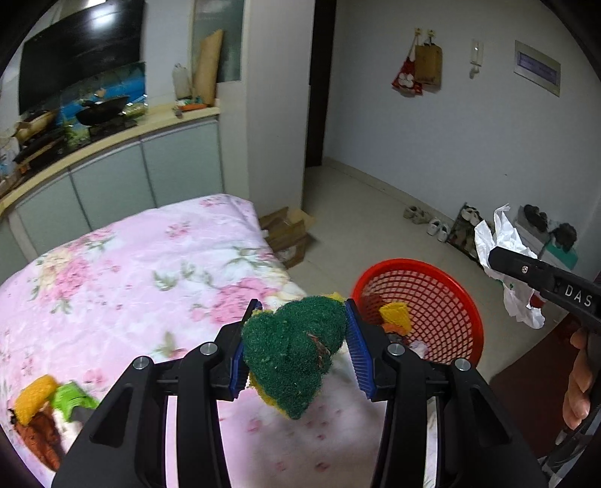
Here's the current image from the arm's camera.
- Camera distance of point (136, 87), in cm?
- 86.6 cm
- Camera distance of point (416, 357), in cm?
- 6.8 cm
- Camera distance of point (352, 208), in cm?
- 171.6 cm
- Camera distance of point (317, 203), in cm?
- 173.8 cm
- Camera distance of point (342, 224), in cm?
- 154.4 cm
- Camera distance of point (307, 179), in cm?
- 206.5 cm
